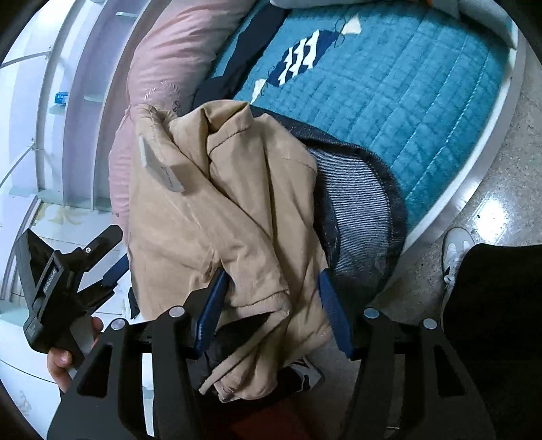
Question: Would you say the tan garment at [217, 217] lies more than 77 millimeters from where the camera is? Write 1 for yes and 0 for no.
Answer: 1

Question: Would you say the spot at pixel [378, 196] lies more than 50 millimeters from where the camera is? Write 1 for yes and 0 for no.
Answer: 1

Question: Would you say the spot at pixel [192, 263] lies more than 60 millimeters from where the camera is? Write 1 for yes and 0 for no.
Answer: 1

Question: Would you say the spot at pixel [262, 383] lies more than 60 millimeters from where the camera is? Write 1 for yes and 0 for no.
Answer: 1

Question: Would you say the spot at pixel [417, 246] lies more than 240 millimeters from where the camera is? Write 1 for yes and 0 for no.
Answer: 0

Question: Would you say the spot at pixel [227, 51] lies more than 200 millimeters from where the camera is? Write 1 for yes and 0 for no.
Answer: 1

